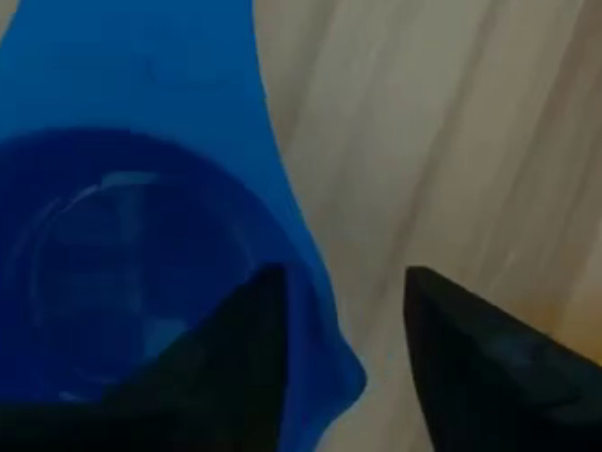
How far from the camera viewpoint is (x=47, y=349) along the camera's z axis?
127 millimetres

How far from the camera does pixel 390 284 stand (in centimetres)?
14.7

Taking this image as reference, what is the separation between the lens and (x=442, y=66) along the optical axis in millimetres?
140

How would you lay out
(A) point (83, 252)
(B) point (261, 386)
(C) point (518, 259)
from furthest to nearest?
1. (C) point (518, 259)
2. (A) point (83, 252)
3. (B) point (261, 386)

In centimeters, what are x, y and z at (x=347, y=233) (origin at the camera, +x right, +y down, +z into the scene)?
(1.2, 0.2, 14.3)

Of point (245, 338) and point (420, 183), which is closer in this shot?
point (245, 338)

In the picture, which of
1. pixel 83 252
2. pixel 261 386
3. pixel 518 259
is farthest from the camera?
pixel 518 259

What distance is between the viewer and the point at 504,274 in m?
0.15

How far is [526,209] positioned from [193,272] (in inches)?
3.37

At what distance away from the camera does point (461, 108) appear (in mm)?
142

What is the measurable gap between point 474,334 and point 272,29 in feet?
0.29

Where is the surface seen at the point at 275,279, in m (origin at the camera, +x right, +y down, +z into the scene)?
(-0.004, 0.009, 0.097)

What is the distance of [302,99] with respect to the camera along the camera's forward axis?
0.449 feet

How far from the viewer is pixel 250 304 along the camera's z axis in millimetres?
85

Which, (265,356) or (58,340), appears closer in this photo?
(265,356)

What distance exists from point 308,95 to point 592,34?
75 millimetres

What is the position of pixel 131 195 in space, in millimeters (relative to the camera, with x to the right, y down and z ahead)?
(-37, -7, 127)

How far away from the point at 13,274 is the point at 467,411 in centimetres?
9.4

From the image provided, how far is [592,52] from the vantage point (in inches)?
5.70

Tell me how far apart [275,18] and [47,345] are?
0.294 feet

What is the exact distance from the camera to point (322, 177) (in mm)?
140

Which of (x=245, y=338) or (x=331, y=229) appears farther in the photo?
(x=331, y=229)

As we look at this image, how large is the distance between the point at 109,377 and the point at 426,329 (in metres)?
0.07
